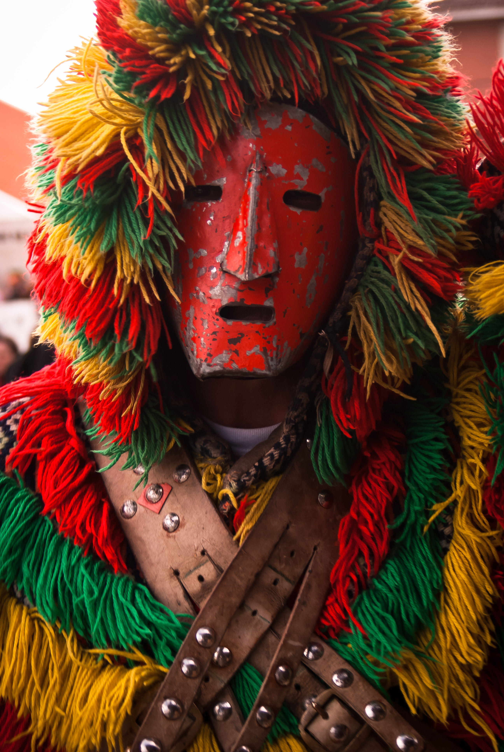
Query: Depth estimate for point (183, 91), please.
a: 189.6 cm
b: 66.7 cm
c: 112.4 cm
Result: b
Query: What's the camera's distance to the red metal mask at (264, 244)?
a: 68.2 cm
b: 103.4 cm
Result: a
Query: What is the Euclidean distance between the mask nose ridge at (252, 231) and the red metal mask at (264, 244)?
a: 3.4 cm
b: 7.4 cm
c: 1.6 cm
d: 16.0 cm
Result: c
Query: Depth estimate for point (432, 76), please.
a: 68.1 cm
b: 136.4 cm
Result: a
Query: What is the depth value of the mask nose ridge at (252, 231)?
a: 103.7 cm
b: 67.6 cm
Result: b
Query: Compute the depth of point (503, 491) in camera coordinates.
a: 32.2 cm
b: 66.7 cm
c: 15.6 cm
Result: b
